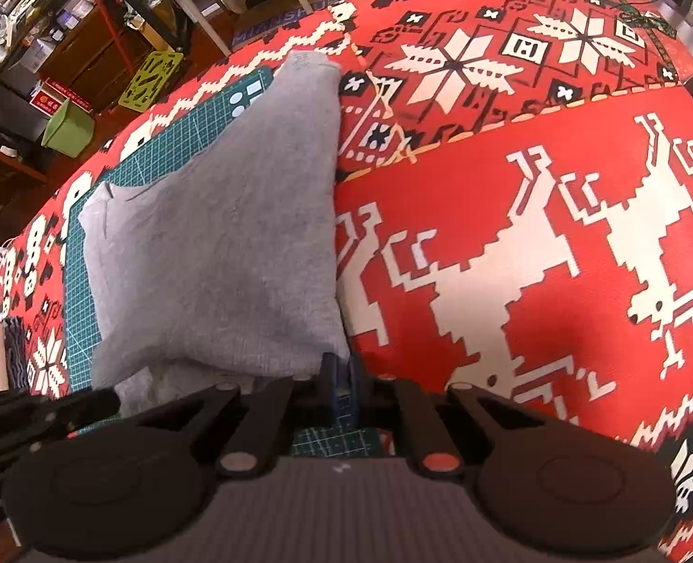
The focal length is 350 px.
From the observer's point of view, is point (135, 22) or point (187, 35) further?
point (187, 35)

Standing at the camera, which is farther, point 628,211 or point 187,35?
point 187,35

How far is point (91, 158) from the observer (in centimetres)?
34.1

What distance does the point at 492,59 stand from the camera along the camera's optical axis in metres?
0.202

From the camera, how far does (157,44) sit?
44.57 inches

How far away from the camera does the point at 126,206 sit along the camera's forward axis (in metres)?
0.257

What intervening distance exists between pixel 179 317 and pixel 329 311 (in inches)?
3.50

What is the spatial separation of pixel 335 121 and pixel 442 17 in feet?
0.492

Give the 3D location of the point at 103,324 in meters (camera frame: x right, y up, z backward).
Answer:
(-0.202, -0.037, -0.235)

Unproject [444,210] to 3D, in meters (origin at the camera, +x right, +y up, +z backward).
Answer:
(0.057, 0.041, -0.191)

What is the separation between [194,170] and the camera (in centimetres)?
23.4

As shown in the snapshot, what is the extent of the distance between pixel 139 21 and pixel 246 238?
1604mm

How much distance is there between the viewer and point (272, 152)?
0.211 meters

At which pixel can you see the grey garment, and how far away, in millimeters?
[224, 251], 195 millimeters

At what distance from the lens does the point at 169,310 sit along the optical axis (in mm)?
191

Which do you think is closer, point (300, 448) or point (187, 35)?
point (300, 448)

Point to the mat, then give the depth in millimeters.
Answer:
(75, 274), 290 millimeters

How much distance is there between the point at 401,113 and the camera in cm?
21.4

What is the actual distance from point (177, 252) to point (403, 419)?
19.4 centimetres
